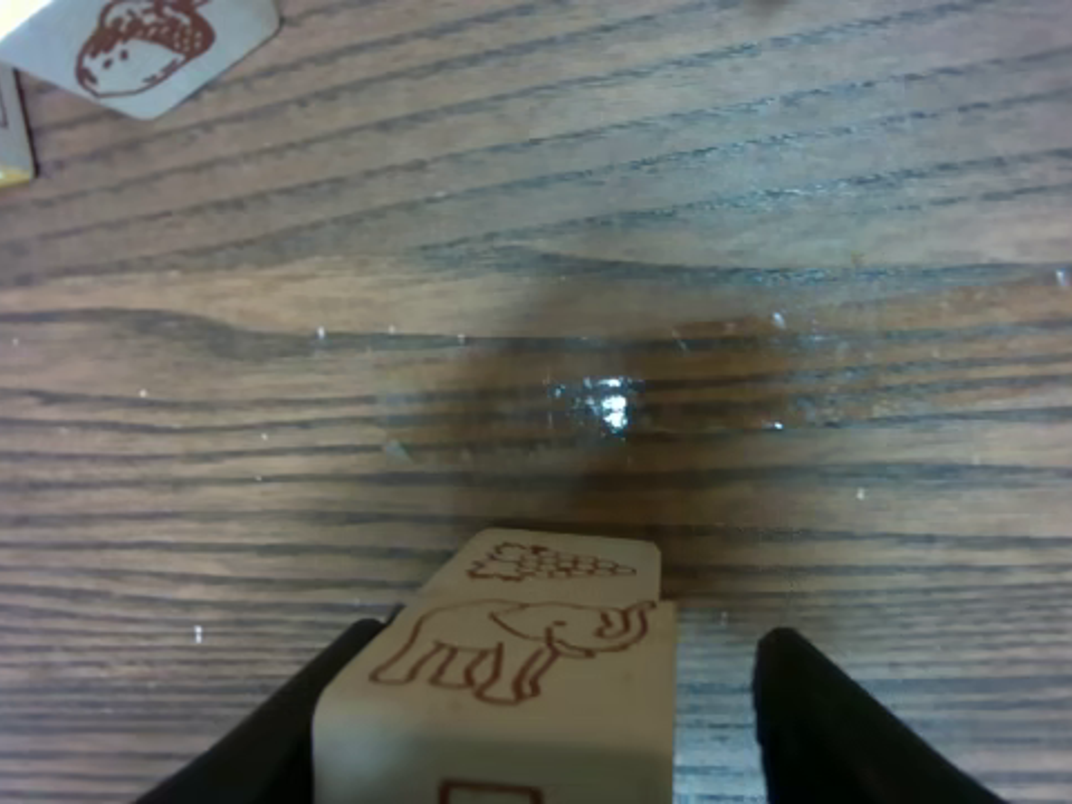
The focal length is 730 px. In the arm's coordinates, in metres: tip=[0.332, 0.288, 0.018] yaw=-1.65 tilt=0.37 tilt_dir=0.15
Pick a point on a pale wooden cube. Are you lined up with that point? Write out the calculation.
Pale wooden cube: pixel (126, 52)
Going straight down, the gripper lands at: (606, 601)
Error right in the picture: about -0.069 m
Error up in the picture: about 0.084 m
Picture right, in the arm's axes = (cos(yaw), sin(yaw)) = (cos(-1.65), sin(-1.65)) = (-0.079, -0.997)
Picture up, in the arm's axes = (-sin(yaw), cos(yaw)) = (0.997, -0.079)
Move = error right * picture right + error up * picture up = -0.069 * (-0.079, -0.997) + 0.084 * (0.997, -0.079) = (0.089, 0.062) m
Target = tip + move = (0.332, 0.288) + (0.089, 0.062) = (0.421, 0.350) m
Length of the move = sqrt(0.089^2 + 0.062^2) = 0.108 m
Lined up (within 0.02 m)? 0.108 >= 0.02, so no
